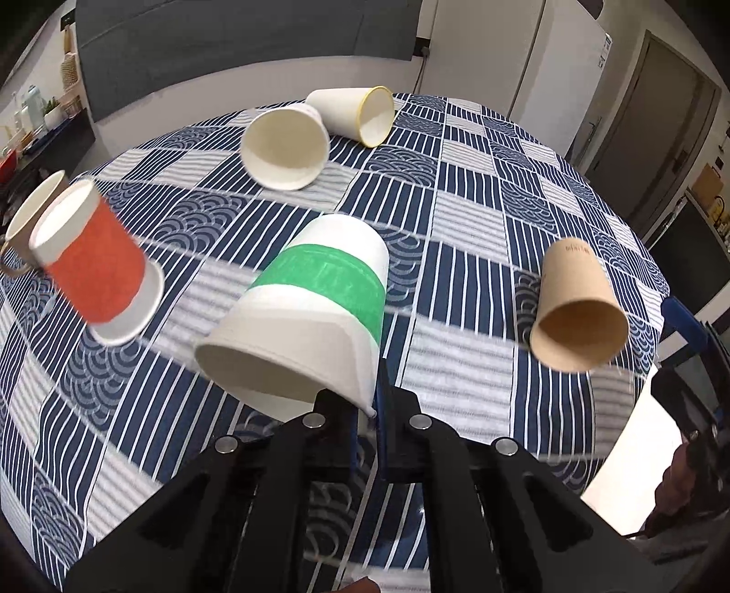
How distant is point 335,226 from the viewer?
0.133 meters

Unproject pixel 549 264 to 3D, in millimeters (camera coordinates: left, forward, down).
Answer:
(-136, 174, -24)

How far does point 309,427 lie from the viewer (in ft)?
0.249

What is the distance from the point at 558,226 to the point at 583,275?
0.541 ft

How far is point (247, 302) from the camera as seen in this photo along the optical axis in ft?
0.310

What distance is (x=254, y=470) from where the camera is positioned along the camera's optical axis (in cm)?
6.3

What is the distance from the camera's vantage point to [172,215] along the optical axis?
0.198 metres

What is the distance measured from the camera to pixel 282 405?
12.9 cm

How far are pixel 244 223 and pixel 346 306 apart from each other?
145 millimetres

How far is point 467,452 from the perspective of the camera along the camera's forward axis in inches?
2.51

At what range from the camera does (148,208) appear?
0.666ft

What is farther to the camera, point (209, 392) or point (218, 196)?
point (218, 196)

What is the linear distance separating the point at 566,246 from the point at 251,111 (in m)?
0.439

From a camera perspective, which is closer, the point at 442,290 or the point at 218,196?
the point at 442,290

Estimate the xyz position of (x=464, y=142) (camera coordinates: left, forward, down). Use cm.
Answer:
(-14.2, 33.7, -21.9)

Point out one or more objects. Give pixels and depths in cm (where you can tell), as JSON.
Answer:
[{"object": "brown cup", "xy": [32, 214]}, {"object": "blue patterned tablecloth", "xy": [479, 205], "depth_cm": 25.1}, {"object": "white cup", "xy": [285, 146], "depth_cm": 20.6}, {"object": "orange-banded cup", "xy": [98, 269]}, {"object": "yellow-rimmed cup", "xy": [356, 114], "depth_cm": 23.8}, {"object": "green band", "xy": [323, 272]}]

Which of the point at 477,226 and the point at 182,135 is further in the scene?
the point at 182,135

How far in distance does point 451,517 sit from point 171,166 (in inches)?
14.63
